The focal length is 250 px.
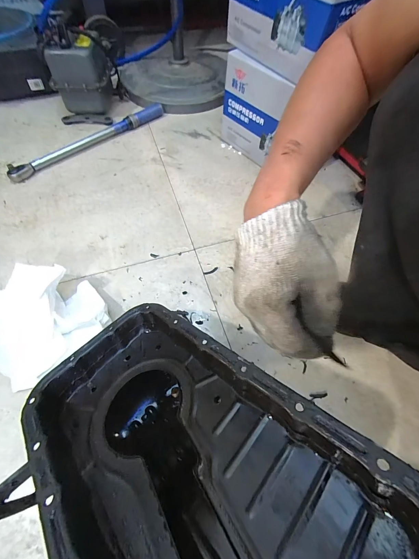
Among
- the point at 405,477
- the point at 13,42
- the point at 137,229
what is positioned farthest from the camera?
the point at 13,42

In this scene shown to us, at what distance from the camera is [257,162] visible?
2.353ft

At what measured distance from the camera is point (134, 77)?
868mm

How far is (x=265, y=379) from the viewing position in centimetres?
24.0

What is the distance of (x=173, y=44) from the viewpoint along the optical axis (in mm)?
910

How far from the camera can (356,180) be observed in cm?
70.4

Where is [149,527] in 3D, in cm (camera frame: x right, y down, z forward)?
(-5.0, 20.4, 21.3)

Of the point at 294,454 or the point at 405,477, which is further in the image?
the point at 294,454

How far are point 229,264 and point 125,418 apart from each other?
347 mm

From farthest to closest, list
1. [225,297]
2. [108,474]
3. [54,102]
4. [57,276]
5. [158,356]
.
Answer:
[54,102]
[225,297]
[57,276]
[158,356]
[108,474]

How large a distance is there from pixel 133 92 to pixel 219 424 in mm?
1023

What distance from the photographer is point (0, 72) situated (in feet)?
2.516

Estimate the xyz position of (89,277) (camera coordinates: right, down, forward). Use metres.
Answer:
(-0.255, -0.005, 0.523)

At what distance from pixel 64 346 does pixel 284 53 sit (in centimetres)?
72.3

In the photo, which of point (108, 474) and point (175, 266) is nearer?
point (108, 474)

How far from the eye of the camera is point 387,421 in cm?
42.3

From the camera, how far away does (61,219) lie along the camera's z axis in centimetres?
59.2

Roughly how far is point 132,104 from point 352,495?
1.084 metres

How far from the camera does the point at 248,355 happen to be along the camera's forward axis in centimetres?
46.6

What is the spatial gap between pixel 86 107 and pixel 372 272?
0.898 metres

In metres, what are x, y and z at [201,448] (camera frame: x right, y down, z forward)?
(-0.008, 0.162, 0.246)

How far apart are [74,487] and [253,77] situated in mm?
791

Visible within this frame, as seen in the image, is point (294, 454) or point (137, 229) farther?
point (137, 229)
